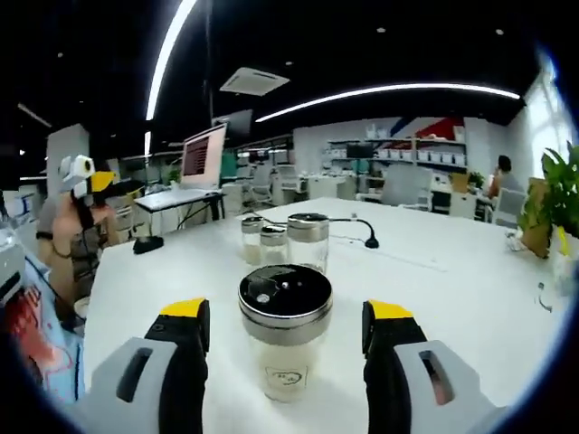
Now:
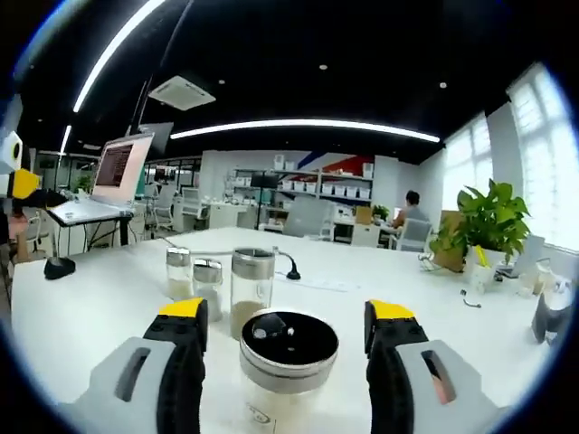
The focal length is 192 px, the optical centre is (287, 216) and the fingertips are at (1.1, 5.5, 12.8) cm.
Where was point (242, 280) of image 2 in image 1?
[298, 243]
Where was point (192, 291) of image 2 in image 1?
[262, 255]
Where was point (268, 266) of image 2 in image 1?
[320, 229]
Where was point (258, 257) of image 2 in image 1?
[310, 221]
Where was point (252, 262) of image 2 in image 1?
[305, 226]
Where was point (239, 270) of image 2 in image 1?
[293, 233]
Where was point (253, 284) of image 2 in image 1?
[311, 247]
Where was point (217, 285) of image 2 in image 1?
[283, 248]
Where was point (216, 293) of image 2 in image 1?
[280, 256]
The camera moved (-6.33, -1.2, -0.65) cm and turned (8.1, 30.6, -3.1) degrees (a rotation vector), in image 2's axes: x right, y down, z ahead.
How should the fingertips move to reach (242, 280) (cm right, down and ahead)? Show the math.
Match in image 1: (298, 243)
Lens distortion: small
Without the rotation = (298, 243) rotated by (-8.1, -30.6, 3.1) degrees = (183, 275)
Disparity in x = 183 − 242 = -59 px
Pixels from centre = 183 − 287 = -104 px
Depth = (focal length × move right − pixels from centre × move ahead) / disparity = (192 × (-6.33) − (-104) × (-0.65)) / (-59) = (-1215.36 − 67.6) / (-59) = -1282.96 / (-59) = 21.7 cm
Right of the camera ≈ -5.4 cm
Down from the camera ≈ 7.7 cm
Offset = (right, down, depth) − fingertips = (-5.4, 7.7, 21.7) − (1.1, 5.5, 12.8) = (-6.5, 2.2, 8.9) cm
Is that point where the fingertips would close? no
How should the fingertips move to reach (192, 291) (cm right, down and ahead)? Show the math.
Match in image 1: (262, 255)
Lens distortion: too large to triangulate
Estimated depth ≈ 30.1 cm
Right of the camera ≈ -17.5 cm
Down from the camera ≈ 13.8 cm
Offset = (right, down, depth) − fingertips = (-17.5, 13.8, 30.1) − (1.1, 5.5, 12.8) = (-18.6, 8.3, 17.3) cm
Is that point where the fingertips would close? no
